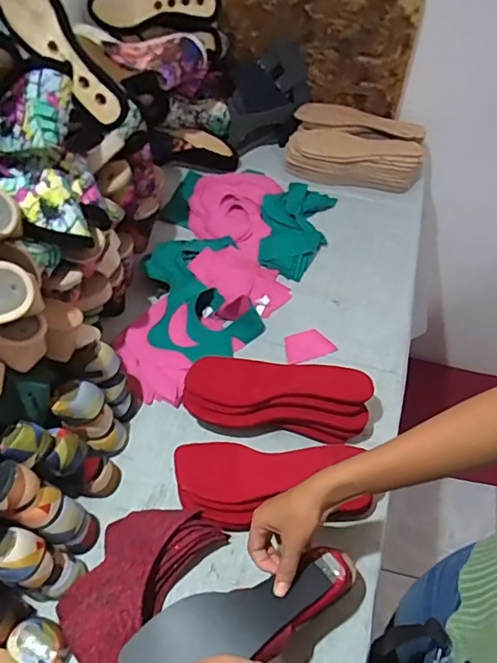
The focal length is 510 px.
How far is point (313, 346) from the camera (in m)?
0.807
